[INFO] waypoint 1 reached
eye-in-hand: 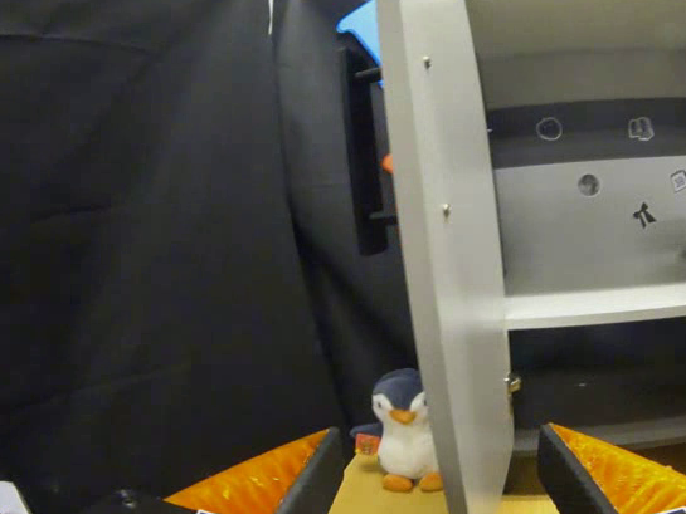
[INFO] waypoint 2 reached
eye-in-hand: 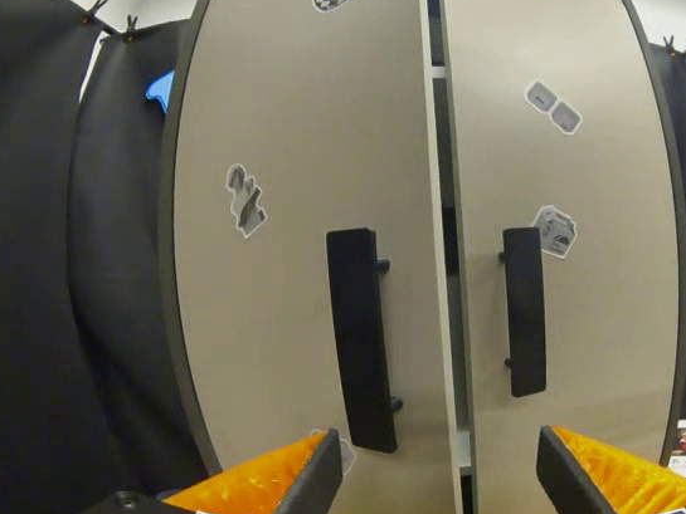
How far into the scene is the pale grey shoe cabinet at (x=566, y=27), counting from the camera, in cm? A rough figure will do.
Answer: 27 cm
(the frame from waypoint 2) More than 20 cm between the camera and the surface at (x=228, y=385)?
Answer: yes
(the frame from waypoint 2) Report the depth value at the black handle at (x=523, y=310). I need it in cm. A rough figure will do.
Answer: 24 cm
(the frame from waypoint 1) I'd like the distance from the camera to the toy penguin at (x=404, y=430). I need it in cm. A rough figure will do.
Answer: 60 cm
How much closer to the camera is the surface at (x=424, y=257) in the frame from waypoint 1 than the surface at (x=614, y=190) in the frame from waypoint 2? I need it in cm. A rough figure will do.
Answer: 8 cm
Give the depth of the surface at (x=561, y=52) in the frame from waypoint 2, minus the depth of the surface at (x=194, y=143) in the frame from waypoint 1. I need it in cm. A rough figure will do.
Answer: -50 cm
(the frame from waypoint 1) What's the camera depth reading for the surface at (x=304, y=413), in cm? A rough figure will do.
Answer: 96 cm
